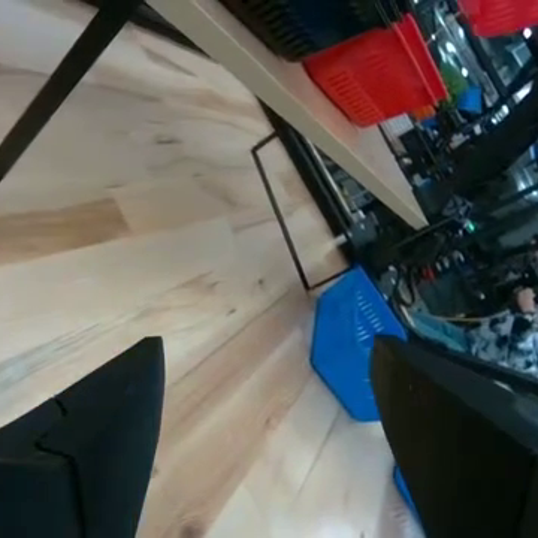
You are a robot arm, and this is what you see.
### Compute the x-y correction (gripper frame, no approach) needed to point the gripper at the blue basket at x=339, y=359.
right 0.103 m; down 0.184 m

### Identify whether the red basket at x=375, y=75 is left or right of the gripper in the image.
right

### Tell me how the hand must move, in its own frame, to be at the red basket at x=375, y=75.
right 0.085 m; up 0.069 m; forward 0.232 m

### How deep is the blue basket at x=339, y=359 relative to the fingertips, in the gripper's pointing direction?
0.319 m

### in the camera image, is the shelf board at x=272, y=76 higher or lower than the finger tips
higher

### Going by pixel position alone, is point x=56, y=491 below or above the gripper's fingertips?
below

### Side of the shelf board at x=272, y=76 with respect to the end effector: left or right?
right

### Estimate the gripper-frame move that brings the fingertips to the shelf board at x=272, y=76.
right 0.013 m; up 0.065 m; forward 0.151 m

